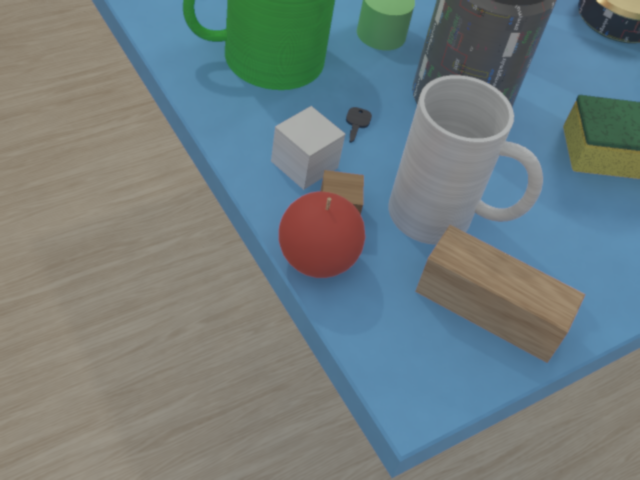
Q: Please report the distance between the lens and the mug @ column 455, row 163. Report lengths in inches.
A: 22.4 in
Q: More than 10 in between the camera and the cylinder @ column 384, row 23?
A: yes
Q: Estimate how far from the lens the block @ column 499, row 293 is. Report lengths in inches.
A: 22.2 in
